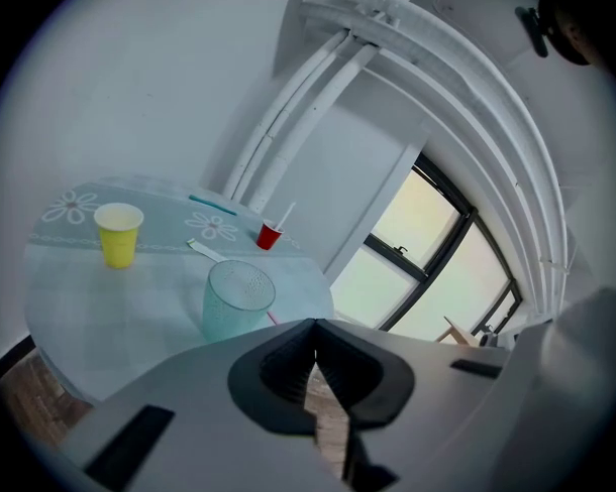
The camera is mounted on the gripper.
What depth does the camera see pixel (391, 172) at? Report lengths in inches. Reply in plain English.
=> Measured from the camera, pixel (391, 172) is 33.4 inches away.
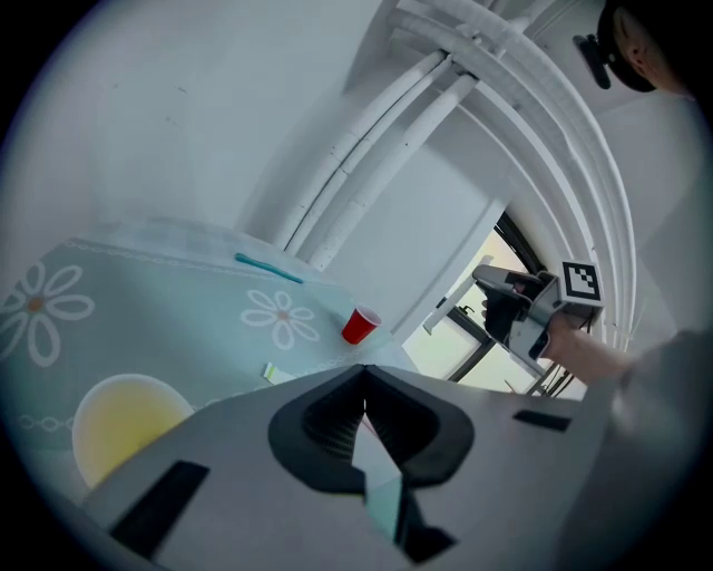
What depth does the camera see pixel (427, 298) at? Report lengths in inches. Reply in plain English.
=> Measured from the camera, pixel (427, 298) is 36.0 inches away.
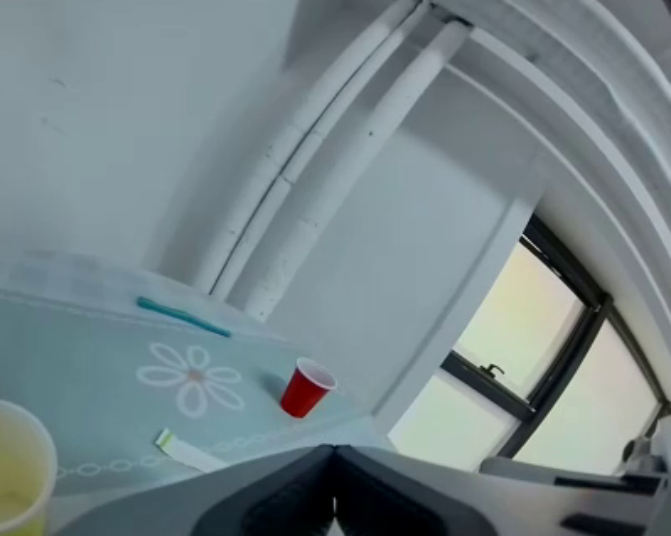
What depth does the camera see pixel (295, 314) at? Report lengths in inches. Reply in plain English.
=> Measured from the camera, pixel (295, 314) is 34.8 inches away.
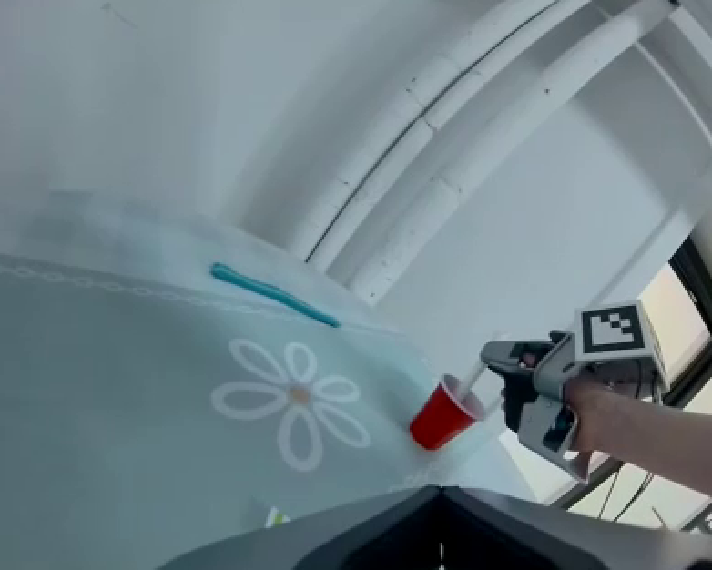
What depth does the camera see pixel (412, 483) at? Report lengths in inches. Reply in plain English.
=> Measured from the camera, pixel (412, 483) is 8.5 inches away.
